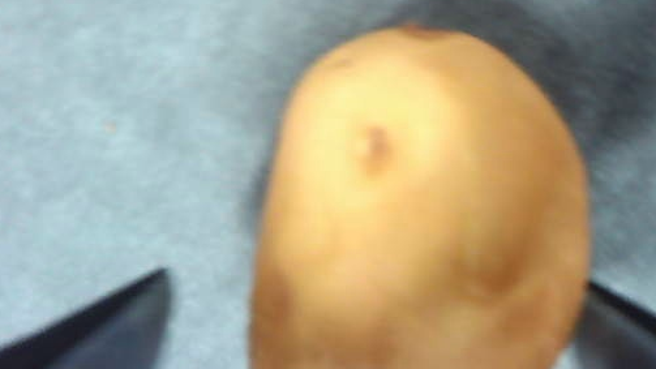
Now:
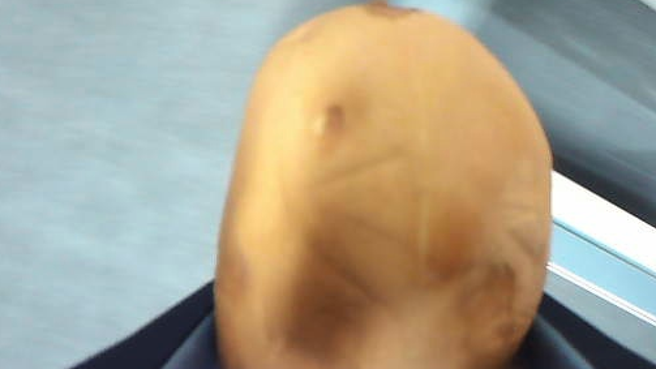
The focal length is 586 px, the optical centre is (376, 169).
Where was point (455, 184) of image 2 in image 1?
moved
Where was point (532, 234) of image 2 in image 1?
moved
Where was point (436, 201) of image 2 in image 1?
moved
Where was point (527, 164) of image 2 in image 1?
moved
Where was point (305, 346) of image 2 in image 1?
moved
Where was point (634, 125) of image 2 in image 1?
out of view
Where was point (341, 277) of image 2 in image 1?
moved
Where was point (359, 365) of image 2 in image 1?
moved
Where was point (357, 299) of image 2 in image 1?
moved
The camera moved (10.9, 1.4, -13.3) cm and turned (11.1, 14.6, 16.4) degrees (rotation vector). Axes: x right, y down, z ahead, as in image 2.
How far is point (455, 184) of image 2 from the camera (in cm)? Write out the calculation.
Same point in image 1: it moved, so can't triangulate
Estimated depth ≈ 8.6 cm
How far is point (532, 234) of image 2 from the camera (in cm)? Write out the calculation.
Same point in image 1: it moved, so can't triangulate
Estimated depth ≈ 9.7 cm
